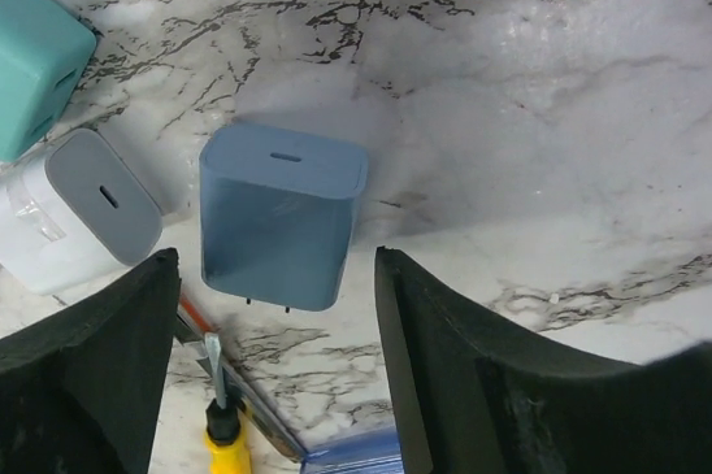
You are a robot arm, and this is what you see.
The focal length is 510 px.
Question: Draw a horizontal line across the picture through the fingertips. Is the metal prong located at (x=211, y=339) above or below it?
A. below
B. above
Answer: A.

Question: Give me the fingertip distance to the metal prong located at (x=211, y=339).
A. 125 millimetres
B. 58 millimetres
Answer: B.

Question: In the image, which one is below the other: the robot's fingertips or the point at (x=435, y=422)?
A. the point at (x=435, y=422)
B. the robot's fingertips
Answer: A.

